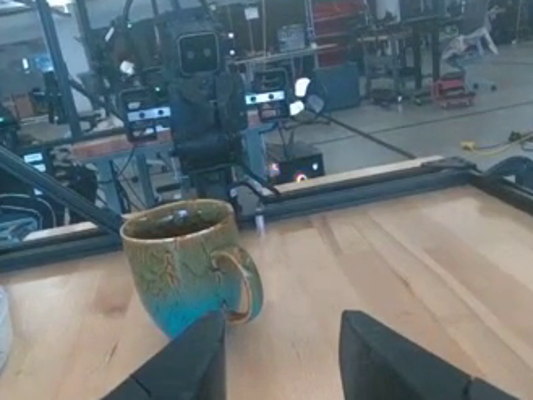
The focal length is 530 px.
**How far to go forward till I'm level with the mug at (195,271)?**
298 millimetres

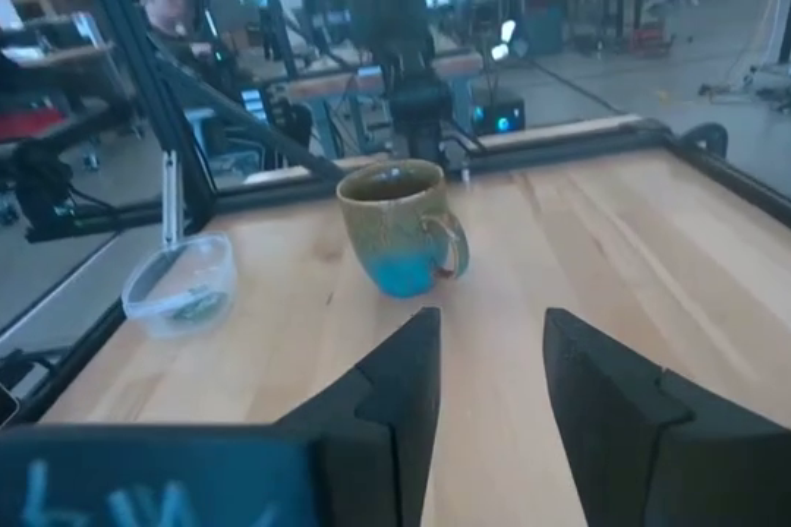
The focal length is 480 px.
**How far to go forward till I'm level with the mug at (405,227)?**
300 millimetres

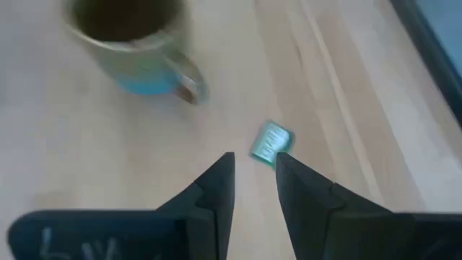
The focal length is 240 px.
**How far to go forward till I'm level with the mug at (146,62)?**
112 millimetres

